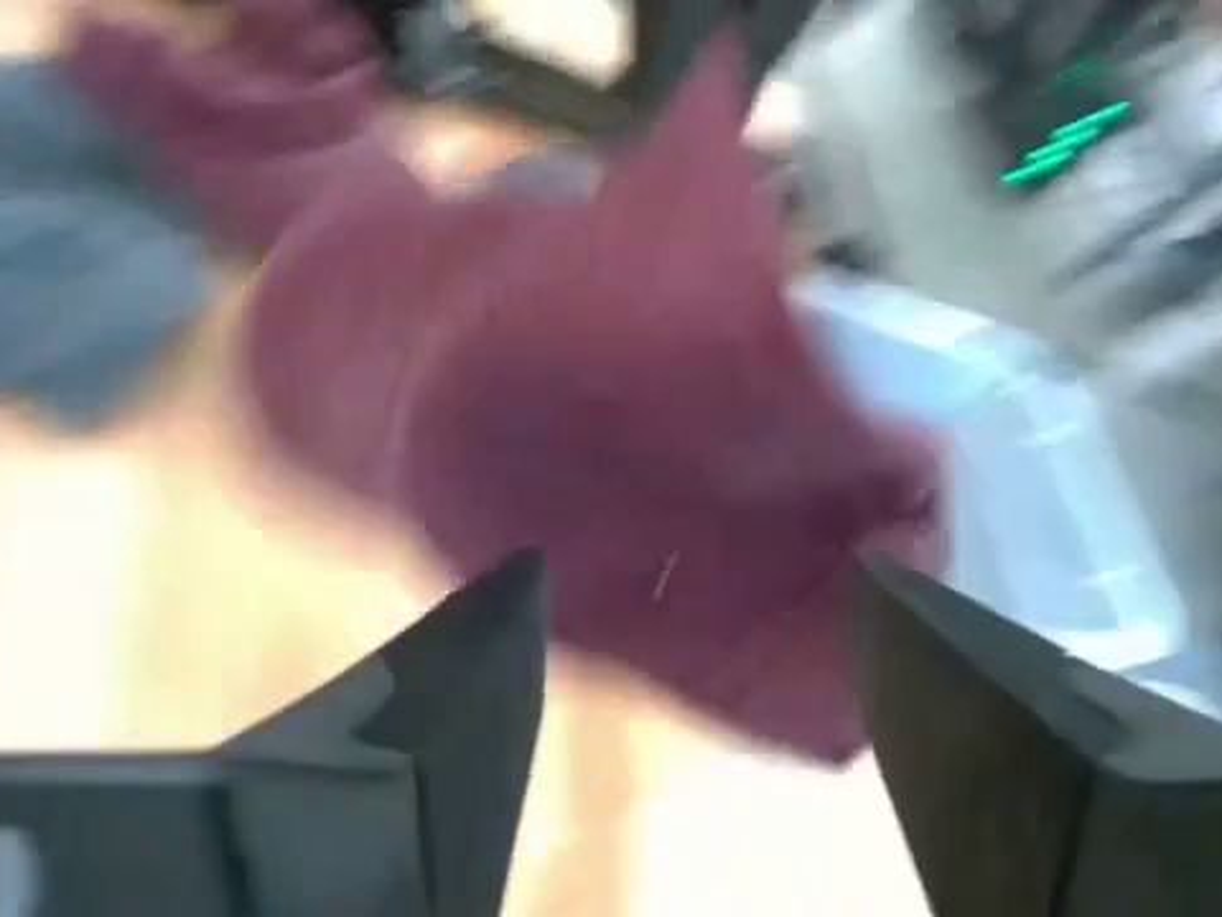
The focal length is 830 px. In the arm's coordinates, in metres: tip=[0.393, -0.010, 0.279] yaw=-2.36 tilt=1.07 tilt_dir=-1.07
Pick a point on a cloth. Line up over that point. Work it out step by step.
Cloth: at (8, 258)
Spot straight below the gripper: (329, 902)
Gap right in the picture: about -0.190 m
Gap up in the picture: about 0.222 m
Picture right, in the arm's axes = (cos(yaw), sin(yaw)) = (cos(-2.36), sin(-2.36)) = (-0.710, -0.704)
Picture up, in the arm's axes = (-sin(yaw), cos(yaw)) = (0.704, -0.710)
Move = gap right * picture right + gap up * picture up = -0.190 * (-0.710, -0.704) + 0.222 * (0.704, -0.710) = (0.291, -0.024) m
Target = tip + move = (0.393, -0.010) + (0.291, -0.024) = (0.684, -0.034) m
Distance to move = sqrt(0.291^2 + (-0.024)^2) = 0.292 m
Already lined up (within 0.02 m)? 0.292 >= 0.02, so no
